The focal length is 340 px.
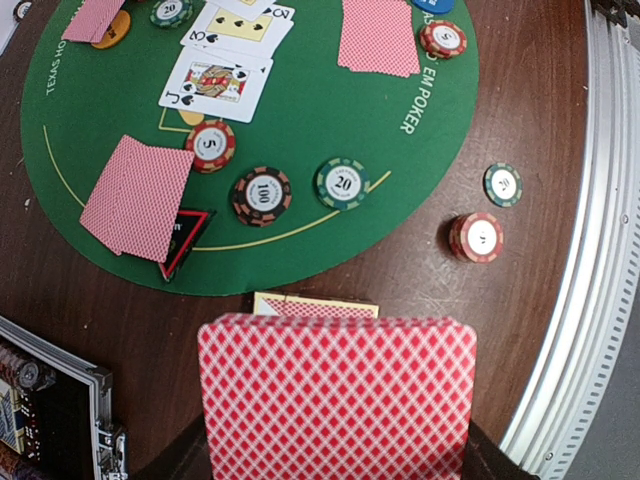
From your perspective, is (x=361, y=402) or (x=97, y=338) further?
(x=97, y=338)

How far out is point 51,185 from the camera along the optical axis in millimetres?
241

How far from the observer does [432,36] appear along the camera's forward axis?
0.821 ft

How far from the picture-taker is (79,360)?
230 mm

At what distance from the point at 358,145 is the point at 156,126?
17.2 centimetres

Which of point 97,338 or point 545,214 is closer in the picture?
point 97,338

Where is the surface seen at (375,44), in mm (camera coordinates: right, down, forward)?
(42, -182, 259)

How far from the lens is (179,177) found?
0.235 meters

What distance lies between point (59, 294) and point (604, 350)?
560mm

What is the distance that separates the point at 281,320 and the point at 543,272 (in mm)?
290

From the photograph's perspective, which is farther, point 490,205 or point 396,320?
point 490,205

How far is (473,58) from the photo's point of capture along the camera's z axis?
266mm

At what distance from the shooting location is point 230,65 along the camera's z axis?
0.252 metres

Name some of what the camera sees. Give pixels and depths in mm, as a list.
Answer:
- pink-backed deck (337, 395): 68 mm

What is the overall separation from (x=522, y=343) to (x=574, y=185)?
167 mm

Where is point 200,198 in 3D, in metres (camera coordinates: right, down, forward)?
(-0.101, -0.041, 0.250)

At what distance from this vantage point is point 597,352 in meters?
0.273

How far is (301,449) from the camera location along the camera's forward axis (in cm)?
6.7
